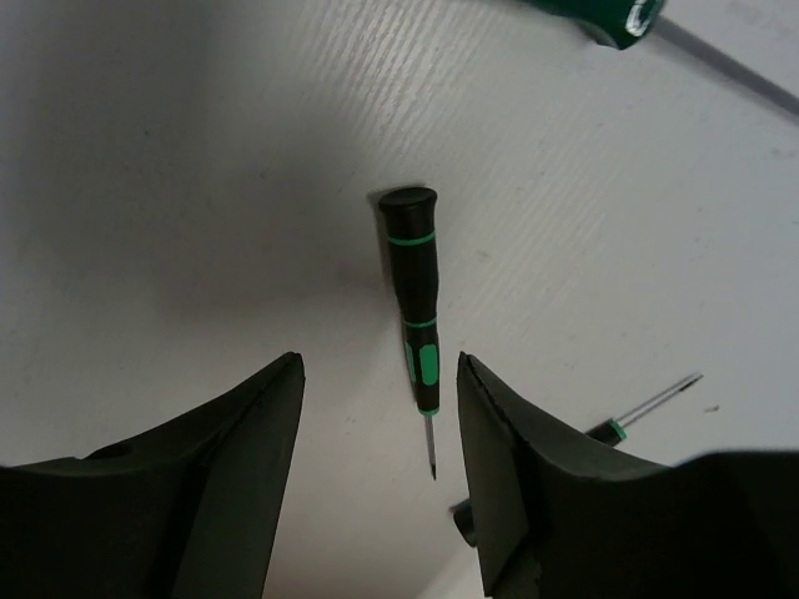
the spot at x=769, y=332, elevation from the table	0.000 metres
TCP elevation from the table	0.039 metres
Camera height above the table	0.158 metres
